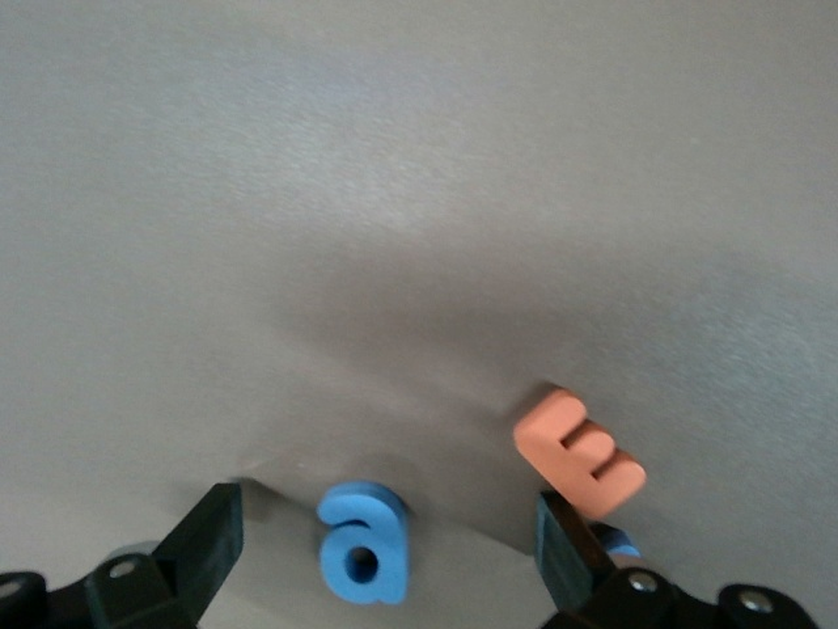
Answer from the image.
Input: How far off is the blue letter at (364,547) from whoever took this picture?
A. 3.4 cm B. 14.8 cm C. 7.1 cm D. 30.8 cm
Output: B
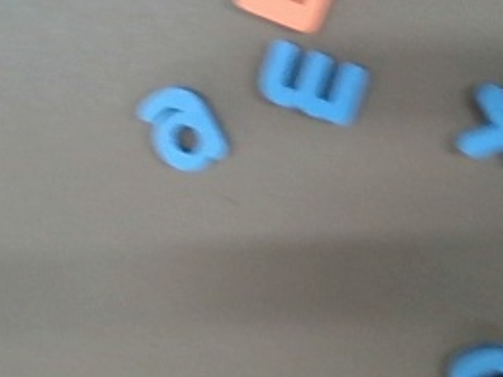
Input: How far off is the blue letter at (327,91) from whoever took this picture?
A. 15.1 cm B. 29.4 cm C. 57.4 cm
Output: B
